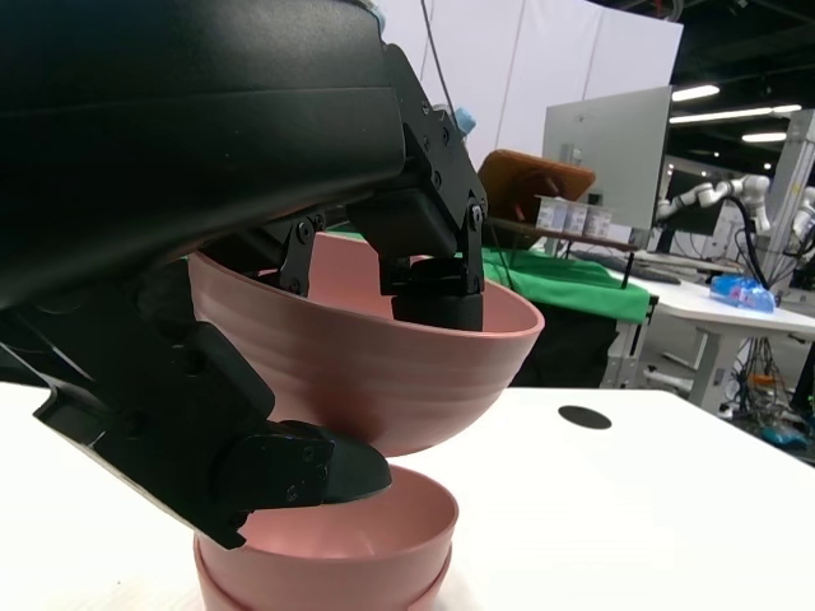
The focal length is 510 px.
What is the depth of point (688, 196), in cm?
232.7
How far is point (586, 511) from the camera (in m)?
0.386
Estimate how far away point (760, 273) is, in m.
2.387
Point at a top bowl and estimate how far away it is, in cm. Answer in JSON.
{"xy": [395, 385], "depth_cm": 12.9}
